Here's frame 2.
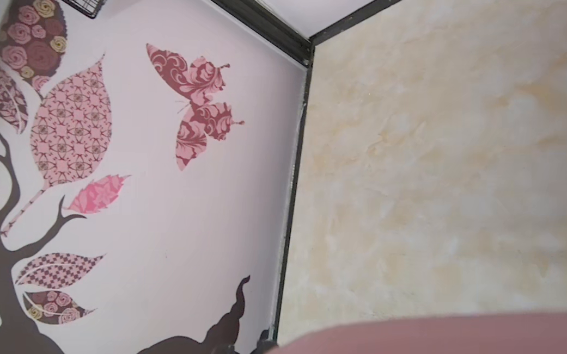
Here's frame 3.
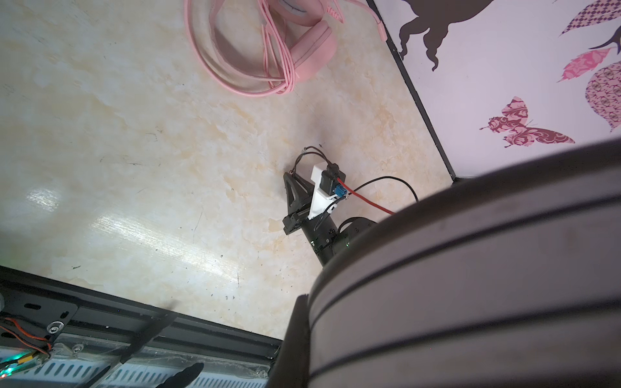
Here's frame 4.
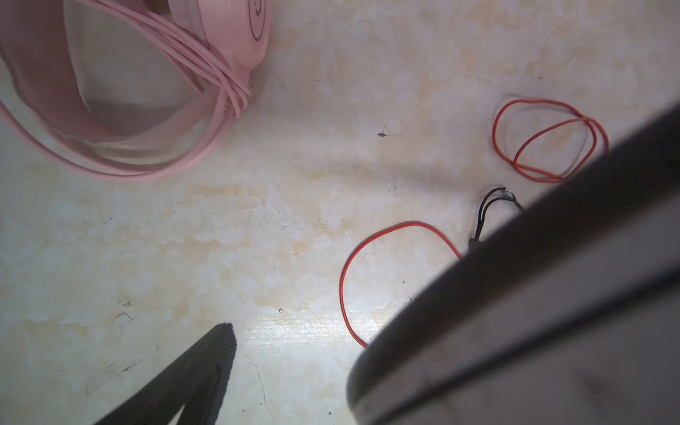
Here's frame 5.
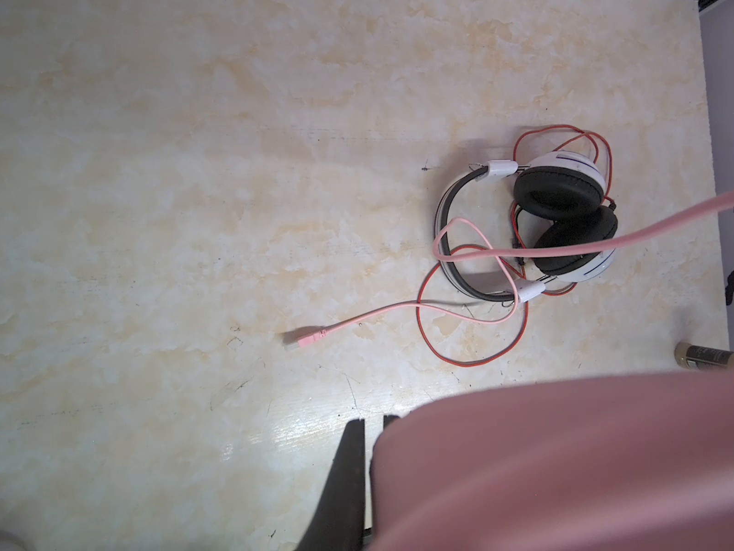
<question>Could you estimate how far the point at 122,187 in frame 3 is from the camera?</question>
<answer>0.321 metres.</answer>
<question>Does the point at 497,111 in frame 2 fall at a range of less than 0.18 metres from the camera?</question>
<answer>No.</answer>
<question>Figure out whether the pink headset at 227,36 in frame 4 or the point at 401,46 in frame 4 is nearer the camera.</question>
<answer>The pink headset at 227,36 in frame 4.</answer>
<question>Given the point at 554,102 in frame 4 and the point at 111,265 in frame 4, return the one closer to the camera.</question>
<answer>The point at 111,265 in frame 4.</answer>
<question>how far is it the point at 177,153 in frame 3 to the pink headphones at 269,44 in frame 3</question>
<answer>0.235 metres.</answer>
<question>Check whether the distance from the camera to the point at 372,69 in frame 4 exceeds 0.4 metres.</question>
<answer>No.</answer>
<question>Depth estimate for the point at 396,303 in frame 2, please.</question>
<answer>0.412 metres.</answer>
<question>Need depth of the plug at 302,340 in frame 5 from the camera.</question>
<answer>0.363 metres.</answer>
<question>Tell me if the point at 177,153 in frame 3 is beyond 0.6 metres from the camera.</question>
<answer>No.</answer>
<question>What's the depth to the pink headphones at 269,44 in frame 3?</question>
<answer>0.384 metres.</answer>
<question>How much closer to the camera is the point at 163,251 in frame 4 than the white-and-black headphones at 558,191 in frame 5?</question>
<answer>0.130 metres.</answer>
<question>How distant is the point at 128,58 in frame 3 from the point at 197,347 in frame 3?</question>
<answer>0.487 metres.</answer>
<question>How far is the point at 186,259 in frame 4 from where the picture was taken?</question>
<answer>0.231 metres.</answer>
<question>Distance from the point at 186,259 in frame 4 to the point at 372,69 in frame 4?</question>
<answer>0.264 metres.</answer>
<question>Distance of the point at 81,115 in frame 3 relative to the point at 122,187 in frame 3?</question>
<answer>0.097 metres.</answer>
